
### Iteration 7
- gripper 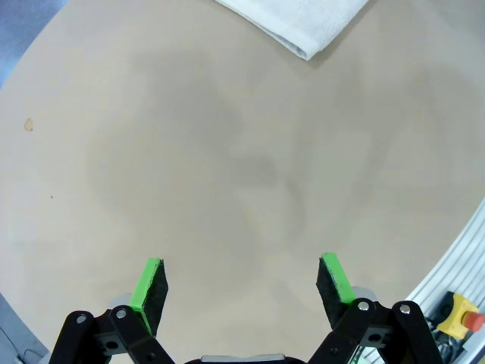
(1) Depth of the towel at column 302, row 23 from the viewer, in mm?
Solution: about 262 mm
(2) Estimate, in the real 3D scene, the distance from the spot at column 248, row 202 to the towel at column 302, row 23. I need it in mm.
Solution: about 206 mm
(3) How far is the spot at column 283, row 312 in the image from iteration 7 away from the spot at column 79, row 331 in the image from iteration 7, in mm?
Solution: about 253 mm
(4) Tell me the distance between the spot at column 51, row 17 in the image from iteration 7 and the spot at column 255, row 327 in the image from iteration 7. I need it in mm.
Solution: about 526 mm

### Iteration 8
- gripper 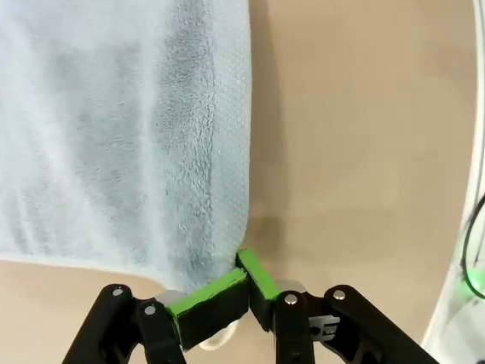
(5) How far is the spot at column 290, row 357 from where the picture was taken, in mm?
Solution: about 77 mm
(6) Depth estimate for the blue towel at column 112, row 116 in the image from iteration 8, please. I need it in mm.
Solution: about 157 mm
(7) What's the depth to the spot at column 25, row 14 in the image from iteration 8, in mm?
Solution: about 135 mm
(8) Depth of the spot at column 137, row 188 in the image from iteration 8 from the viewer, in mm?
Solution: about 164 mm
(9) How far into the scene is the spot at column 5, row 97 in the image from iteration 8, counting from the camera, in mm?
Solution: about 152 mm
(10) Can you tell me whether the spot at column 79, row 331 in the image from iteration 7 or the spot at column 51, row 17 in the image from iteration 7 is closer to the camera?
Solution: the spot at column 79, row 331 in the image from iteration 7
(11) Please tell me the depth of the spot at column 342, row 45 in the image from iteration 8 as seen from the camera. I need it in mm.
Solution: about 146 mm
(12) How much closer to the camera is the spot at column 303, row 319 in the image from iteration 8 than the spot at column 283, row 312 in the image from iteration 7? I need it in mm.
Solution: 195 mm
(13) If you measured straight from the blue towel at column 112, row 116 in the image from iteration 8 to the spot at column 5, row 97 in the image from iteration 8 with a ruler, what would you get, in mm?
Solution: about 83 mm
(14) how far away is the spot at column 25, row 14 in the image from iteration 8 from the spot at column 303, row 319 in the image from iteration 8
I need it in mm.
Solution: about 217 mm
